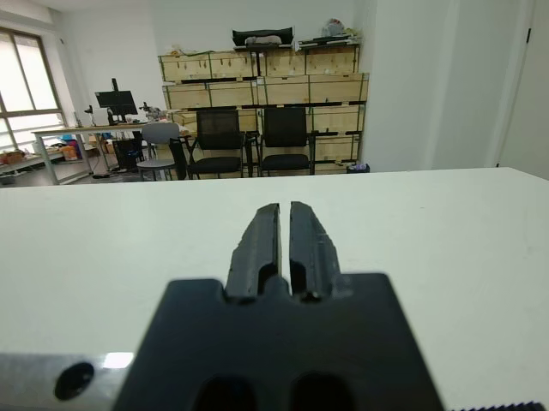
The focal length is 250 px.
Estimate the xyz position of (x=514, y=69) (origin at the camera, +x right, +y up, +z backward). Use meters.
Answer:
(1.994, 1.298, -2.125)

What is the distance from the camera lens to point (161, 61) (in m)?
2.70

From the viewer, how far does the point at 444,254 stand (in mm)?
296

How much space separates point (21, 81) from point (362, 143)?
478.2 cm

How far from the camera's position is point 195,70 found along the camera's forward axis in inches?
107.00

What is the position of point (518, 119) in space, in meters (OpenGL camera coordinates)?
(2.063, 0.881, -2.182)

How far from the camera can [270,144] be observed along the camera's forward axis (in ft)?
8.34

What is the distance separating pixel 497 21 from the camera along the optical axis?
2.02 m

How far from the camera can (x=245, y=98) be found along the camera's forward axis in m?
2.70

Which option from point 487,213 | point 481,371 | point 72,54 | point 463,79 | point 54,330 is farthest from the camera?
point 72,54

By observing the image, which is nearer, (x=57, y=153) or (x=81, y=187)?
(x=81, y=187)

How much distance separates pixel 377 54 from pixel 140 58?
3.09 m

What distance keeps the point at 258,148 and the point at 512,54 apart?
236.1 centimetres

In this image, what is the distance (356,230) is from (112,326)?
0.967 ft

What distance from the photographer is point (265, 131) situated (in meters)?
2.52

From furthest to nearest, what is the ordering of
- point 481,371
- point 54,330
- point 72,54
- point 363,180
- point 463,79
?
point 72,54, point 463,79, point 363,180, point 54,330, point 481,371

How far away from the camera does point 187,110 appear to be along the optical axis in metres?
2.81

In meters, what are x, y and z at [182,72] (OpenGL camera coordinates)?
(-1.090, 1.590, -2.734)

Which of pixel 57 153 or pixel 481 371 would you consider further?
pixel 57 153

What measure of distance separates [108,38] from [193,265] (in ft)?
15.09

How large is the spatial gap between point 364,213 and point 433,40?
8.560 ft

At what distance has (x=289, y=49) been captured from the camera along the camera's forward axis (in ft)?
8.66

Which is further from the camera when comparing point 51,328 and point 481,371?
point 51,328
